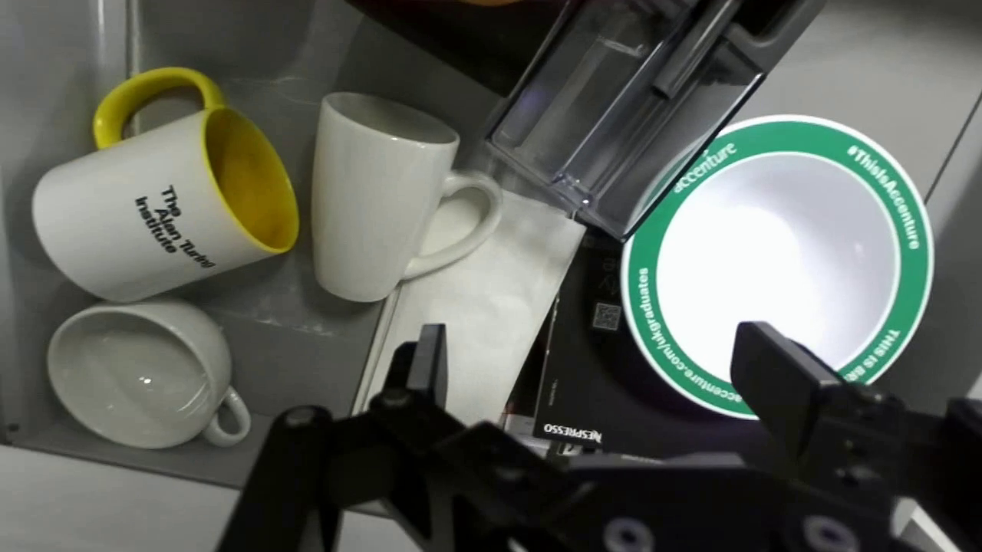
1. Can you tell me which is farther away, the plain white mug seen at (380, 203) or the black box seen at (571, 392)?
The black box
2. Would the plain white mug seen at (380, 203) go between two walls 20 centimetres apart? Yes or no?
Yes
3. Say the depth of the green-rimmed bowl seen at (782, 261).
30 centimetres
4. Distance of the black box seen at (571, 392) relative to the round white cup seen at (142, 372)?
28 centimetres
